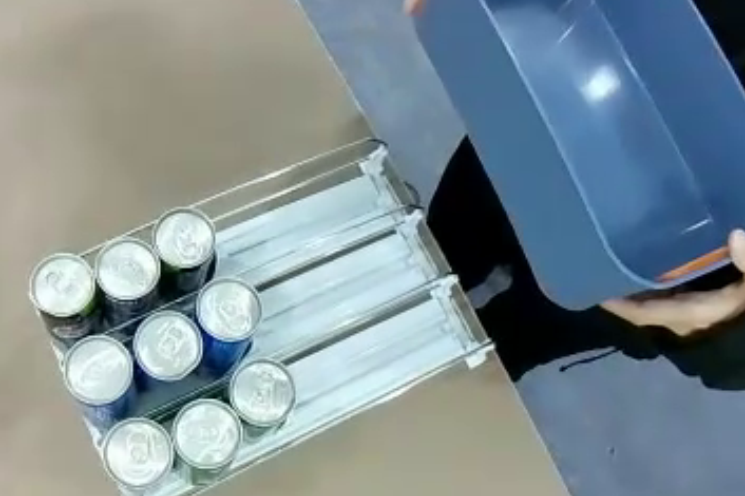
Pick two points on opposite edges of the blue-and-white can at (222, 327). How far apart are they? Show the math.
Actual size ≈ 4.5 cm
Edges: (199, 327), (258, 327)
Size in the image = 258 - 199 = 59 px
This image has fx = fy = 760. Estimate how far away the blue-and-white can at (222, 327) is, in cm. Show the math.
Distance from the camera = focal length * actual size / size in the image = 760 * 4.5 / 59 = 58.0 cm
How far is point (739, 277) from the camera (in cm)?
49.6
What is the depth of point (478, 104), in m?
0.504
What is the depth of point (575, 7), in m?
0.568
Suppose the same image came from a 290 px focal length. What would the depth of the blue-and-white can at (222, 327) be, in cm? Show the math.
Distance from the camera = focal length * actual size / size in the image = 290 * 4.5 / 59 = 22.1 cm
